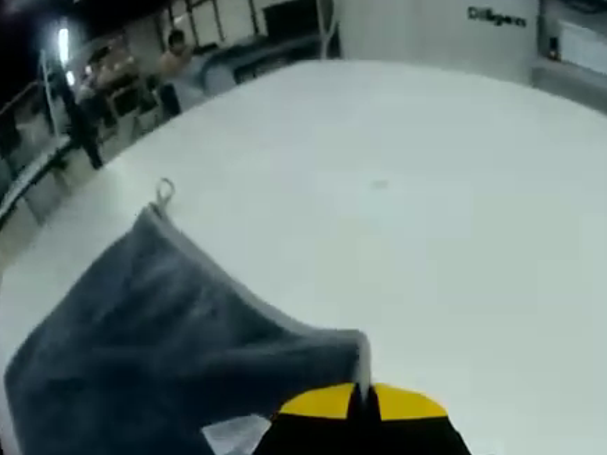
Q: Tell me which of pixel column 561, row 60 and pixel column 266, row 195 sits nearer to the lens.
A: pixel column 266, row 195
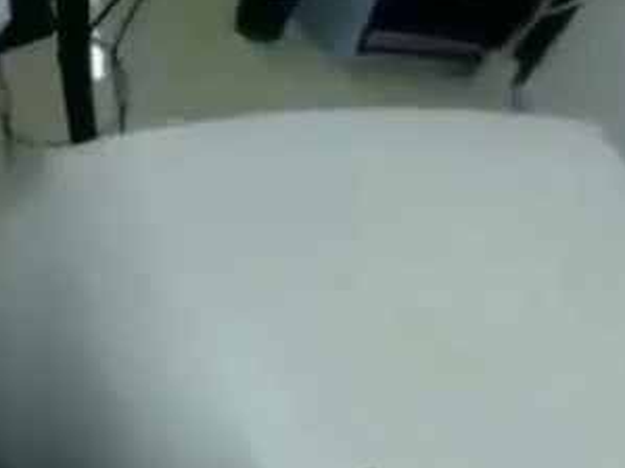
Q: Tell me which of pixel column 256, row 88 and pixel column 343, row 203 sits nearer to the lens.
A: pixel column 343, row 203
